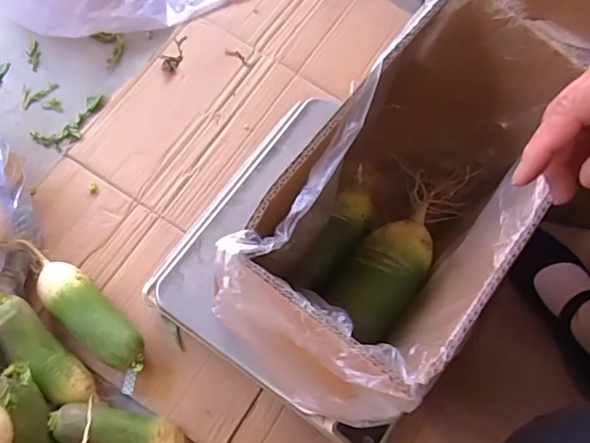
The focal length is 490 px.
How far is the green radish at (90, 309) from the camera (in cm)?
58.8
